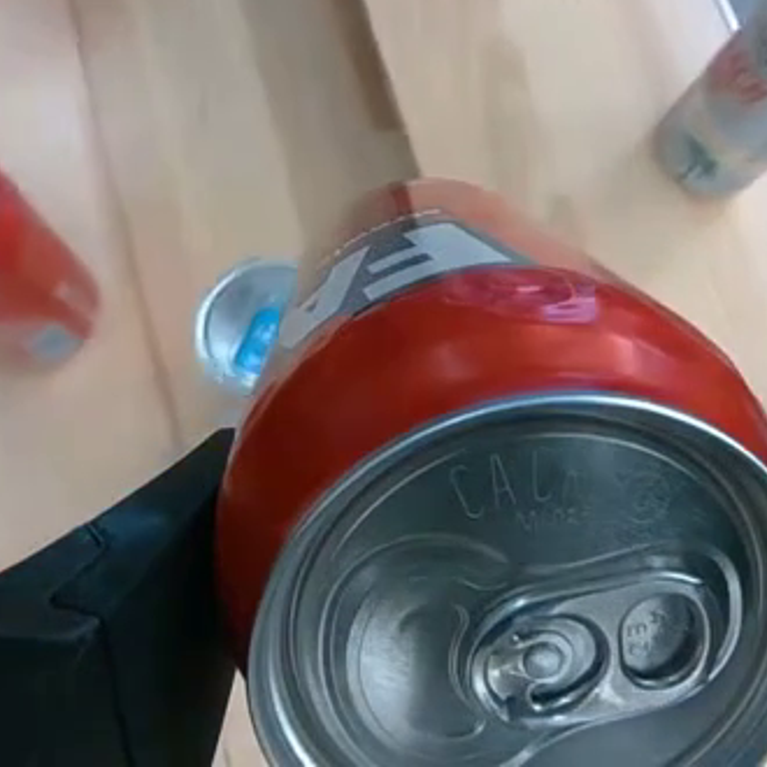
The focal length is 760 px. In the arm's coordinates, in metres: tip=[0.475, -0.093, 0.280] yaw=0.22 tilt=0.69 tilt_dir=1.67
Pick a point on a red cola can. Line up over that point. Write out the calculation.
Red cola can: at (517, 547)
Spot straight below the gripper: (514, 470)
Error right in the picture ≈ -0.008 m
Error up in the picture ≈ -0.013 m
Picture right, in the arm's axes = (cos(yaw), sin(yaw)) = (cos(0.22), sin(0.22)) = (0.976, 0.218)
Picture up, in the arm's axes = (-sin(yaw), cos(yaw)) = (-0.218, 0.976)
Move = error right × picture right + error up × picture up = -0.008 × (0.976, 0.218) + (-0.013) × (-0.218, 0.976) = (-0.005, -0.014) m
Target = tip + move = (0.475, -0.093) + (-0.005, -0.014) = (0.470, -0.107) m
Length of the move = √((-0.005)² + (-0.014)²) = 0.015 m
Lined up before the move (within 0.02 m)? 0.015 < 0.02, so yes
